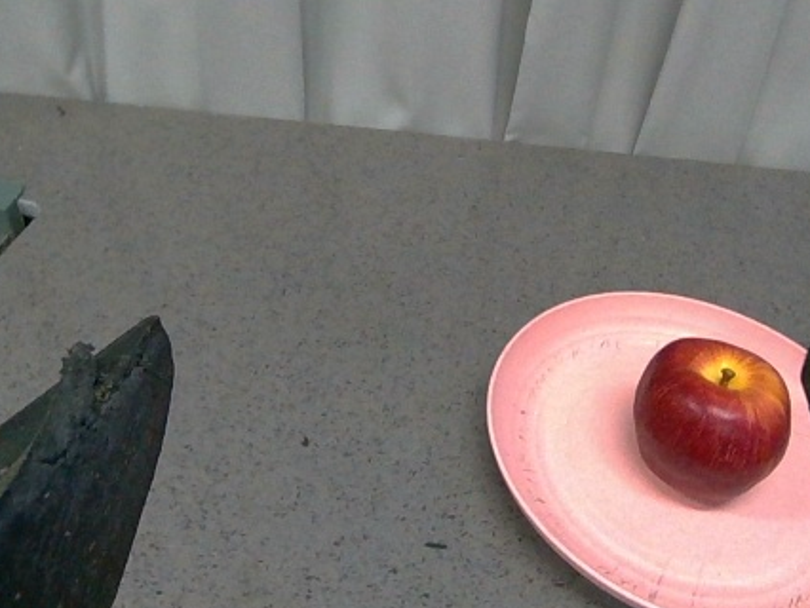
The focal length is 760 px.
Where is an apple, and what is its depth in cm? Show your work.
Pixel: (710, 417)
Endpoints: (674, 491), (745, 350)
Size in pixels = √((745 - 674)² + (491 - 350)²) = 158 px
Real size ≈ 8.3 cm
Depth = focal length × real size / size in pixels = 760 × 8.3 / 158 = 39.9 cm
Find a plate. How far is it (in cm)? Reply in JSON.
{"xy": [582, 462], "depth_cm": 42.6}
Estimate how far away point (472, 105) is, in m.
0.730
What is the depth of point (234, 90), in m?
0.750
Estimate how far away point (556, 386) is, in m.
0.470
